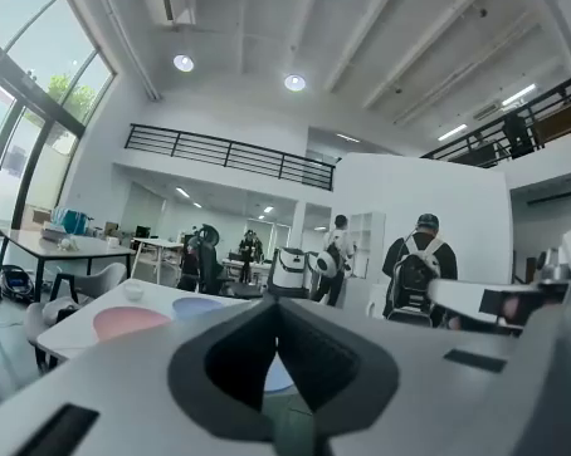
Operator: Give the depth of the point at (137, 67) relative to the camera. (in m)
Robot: About 3.000 m.
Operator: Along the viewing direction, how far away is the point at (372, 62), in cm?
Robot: About 401.4 cm.
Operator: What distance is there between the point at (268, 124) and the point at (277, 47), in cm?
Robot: About 228.6 cm.
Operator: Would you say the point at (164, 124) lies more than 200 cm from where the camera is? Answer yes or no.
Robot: Yes.
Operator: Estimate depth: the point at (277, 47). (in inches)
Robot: About 150.8 in.
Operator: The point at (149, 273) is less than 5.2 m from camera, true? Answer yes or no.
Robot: Yes.
